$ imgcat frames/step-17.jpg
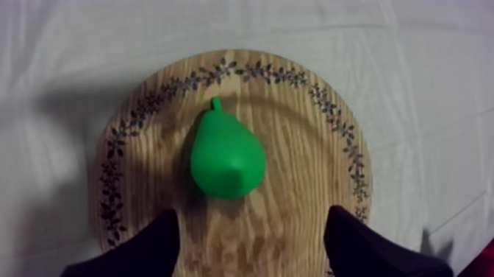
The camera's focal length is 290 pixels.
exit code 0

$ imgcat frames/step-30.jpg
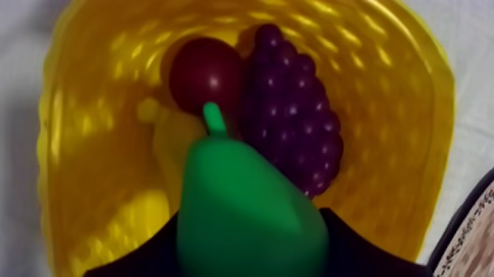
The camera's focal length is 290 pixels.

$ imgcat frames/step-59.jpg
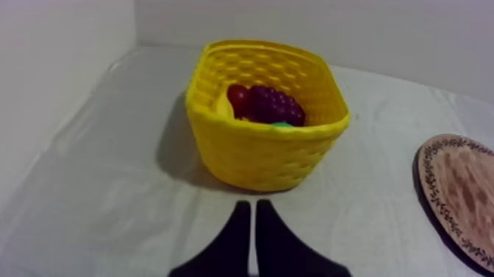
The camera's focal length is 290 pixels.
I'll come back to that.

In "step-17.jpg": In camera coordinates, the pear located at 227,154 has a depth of 0.241 meters.
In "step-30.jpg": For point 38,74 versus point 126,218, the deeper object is point 38,74.
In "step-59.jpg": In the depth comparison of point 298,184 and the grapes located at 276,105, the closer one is point 298,184.
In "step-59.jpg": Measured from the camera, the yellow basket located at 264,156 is 0.307 meters away.
